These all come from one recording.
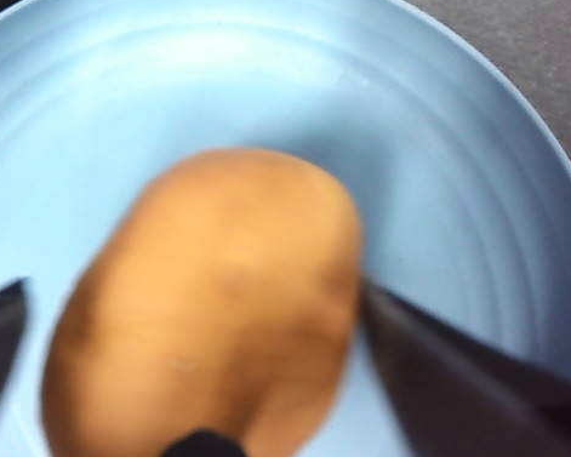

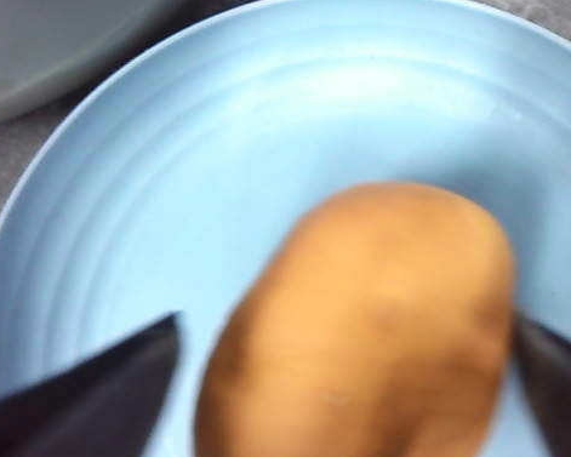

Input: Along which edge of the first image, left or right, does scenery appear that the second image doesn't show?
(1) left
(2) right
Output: (2)
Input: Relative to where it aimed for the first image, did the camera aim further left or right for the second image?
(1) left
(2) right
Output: (1)
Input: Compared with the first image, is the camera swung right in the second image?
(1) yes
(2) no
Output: (2)
